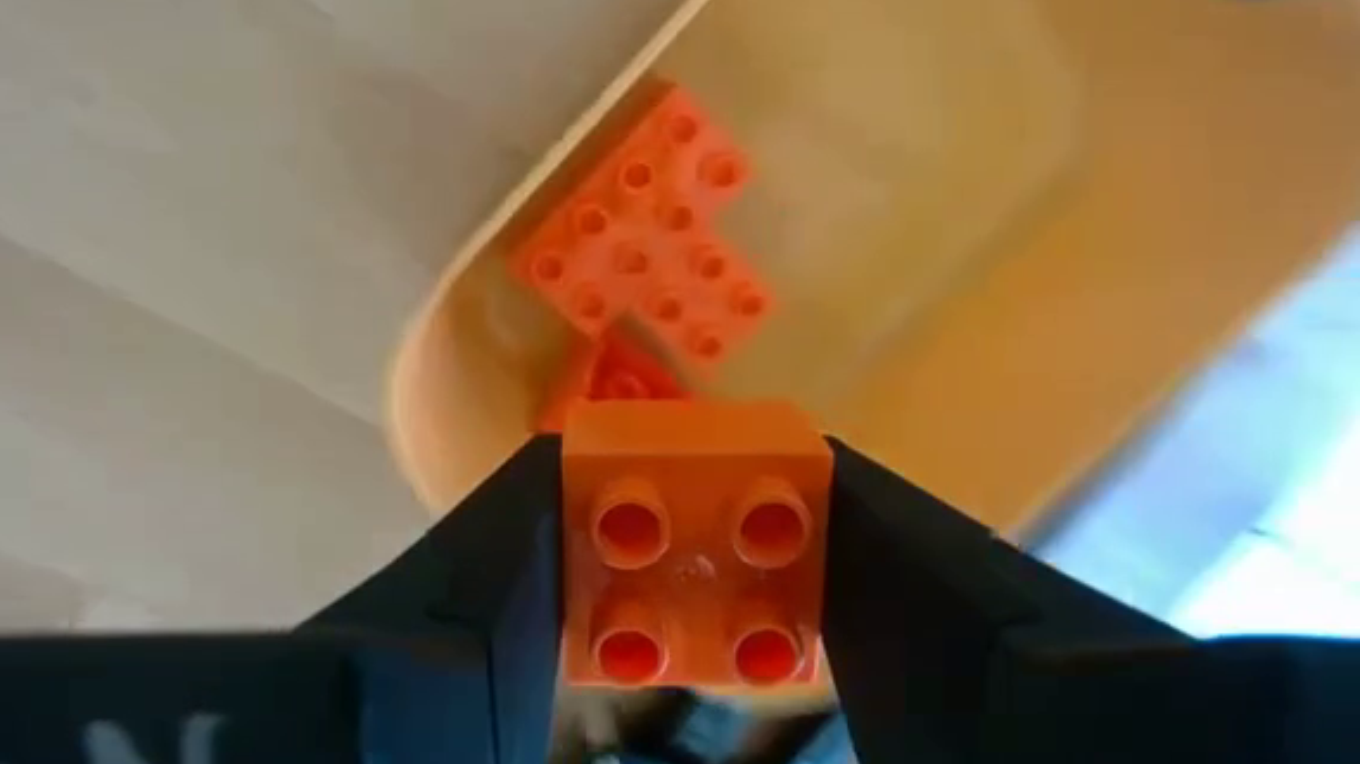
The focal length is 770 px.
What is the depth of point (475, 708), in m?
0.055
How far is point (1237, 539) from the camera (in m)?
0.375
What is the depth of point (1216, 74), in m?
0.232
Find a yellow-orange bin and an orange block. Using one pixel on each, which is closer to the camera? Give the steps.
Yellow-orange bin: pixel (957, 200), depth ≈ 24.8 cm
Orange block: pixel (689, 558), depth ≈ 9.0 cm
Compare the depths: 9.0 < 24.8
Answer: orange block
